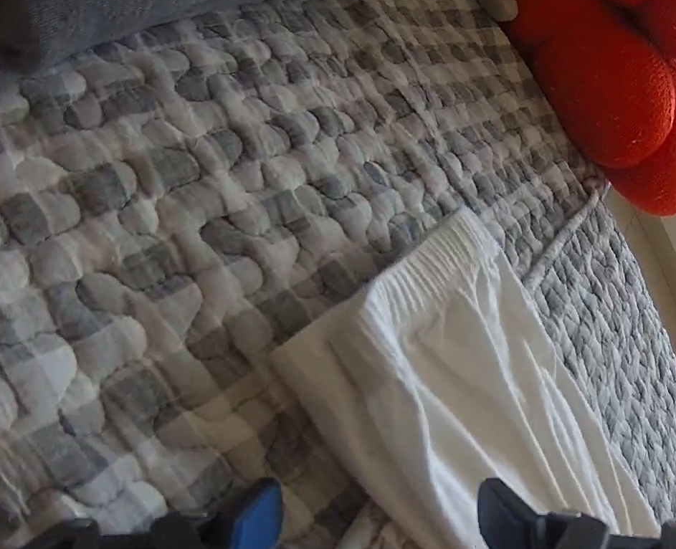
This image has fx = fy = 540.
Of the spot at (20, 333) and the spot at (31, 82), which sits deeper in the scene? the spot at (31, 82)
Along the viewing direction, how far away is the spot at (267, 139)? 218 mm
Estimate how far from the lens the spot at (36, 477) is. 108 mm
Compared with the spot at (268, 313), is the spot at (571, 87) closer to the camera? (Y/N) N
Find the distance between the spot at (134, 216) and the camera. 169 mm
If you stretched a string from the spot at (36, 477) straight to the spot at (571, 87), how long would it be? 469 mm
